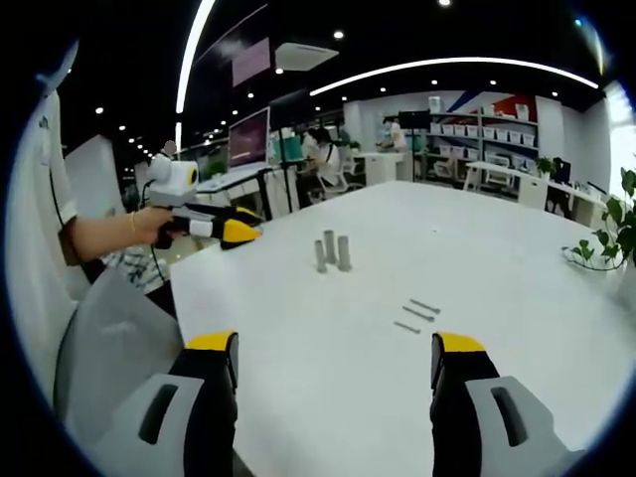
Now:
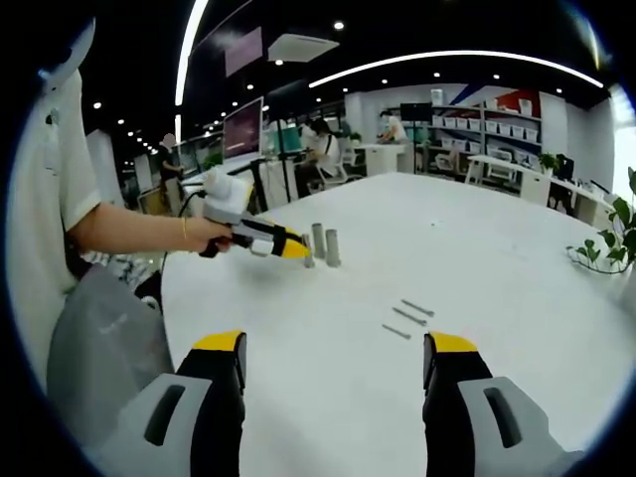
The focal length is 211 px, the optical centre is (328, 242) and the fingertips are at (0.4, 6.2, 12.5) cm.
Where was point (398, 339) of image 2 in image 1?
[407, 334]
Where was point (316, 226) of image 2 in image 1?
[328, 233]
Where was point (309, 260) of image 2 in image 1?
[321, 265]
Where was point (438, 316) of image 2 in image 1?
[443, 313]
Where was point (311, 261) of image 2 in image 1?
[323, 266]
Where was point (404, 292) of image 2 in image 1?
[411, 292]
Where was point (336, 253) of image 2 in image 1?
[347, 259]
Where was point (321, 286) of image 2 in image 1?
[332, 289]
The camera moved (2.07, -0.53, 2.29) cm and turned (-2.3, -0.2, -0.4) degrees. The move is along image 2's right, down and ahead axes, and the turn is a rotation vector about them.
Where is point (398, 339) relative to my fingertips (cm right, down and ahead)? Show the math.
Same point in image 1: (407, 334)
Lens distortion: noticeable, but triangulation still works here
With the camera's turn undone = (407, 334) rotated by (2.3, 0.2, 0.4) degrees = (406, 325)
Shift in y = 325 - 339 = -14 px
Pixels from centre = 325 - 242 = 83 px
Depth = (focal length × move down - pixels from centre × move ahead) / shift = (211 × (-0.53) - 83 × 2.29) / (-14) = (-111.83 - 190.07) / (-14) = -301.9 / (-14) = 21.6 cm
Right of the camera ≈ 8.1 cm
Down from the camera ≈ 11.2 cm
Offset = (right, down, depth) - fingertips = (8.1, 11.2, 21.6) - (0.4, 6.2, 12.5) = (7.7, 5.0, 9.1) cm
Would closing now pinch that exact spot? no
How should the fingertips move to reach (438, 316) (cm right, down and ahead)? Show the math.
Same point in image 1: (443, 313)
Lens distortion: noticeable, but triangulation still works here
With the camera's turn undone = (443, 313) rotated by (2.3, 0.2, 0.4) degrees = (442, 305)
Shift in y = 305 - 316 = -11 px
Pixels from centre = 305 - 242 = 63 px
Depth = (focal length × move down - pixels from centre × move ahead) / shift = (211 × (-0.53) - 63 × 2.29) / (-11) = (-111.83 - 144.27) / (-11) = -256.1 / (-11) = 23.3 cm
Right of the camera ≈ 14.2 cm
Down from the camera ≈ 9.5 cm
Offset = (right, down, depth) - fingertips = (14.2, 9.5, 23.3) - (0.4, 6.2, 12.5) = (13.8, 3.3, 10.8) cm
Would closing now pinch that exact spot? no
